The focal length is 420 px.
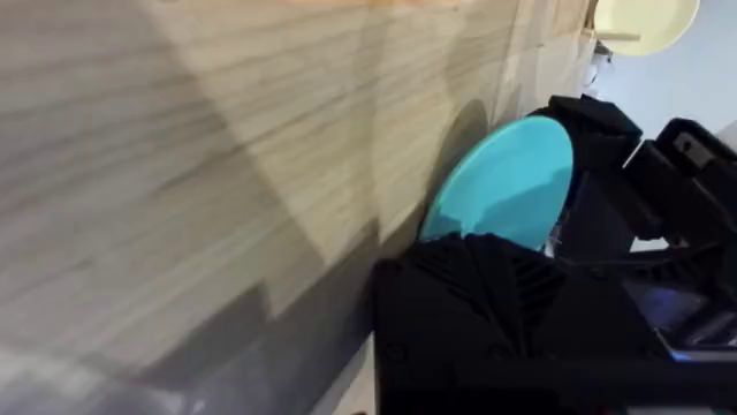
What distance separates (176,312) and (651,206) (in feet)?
1.007

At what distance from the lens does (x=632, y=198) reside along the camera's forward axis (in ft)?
0.941

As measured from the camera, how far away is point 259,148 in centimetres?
8.5

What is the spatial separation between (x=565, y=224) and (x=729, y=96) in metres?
0.940

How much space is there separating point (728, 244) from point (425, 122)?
0.630ft

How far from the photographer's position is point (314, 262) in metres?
0.117

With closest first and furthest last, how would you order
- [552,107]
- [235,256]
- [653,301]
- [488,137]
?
1. [235,256]
2. [488,137]
3. [653,301]
4. [552,107]

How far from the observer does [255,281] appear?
9.6 centimetres

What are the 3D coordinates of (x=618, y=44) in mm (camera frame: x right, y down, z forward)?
(345, -227, 569)

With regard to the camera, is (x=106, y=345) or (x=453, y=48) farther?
(x=453, y=48)

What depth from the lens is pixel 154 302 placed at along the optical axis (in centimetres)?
7.3

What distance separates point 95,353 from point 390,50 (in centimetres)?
10.1

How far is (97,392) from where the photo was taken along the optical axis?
67mm

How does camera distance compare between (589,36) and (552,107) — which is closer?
(552,107)

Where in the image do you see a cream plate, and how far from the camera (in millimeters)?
[645, 21], 547 millimeters

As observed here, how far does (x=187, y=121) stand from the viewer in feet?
0.223

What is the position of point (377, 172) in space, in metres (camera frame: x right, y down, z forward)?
(0.004, -0.013, 0.136)

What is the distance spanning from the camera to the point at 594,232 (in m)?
2.288
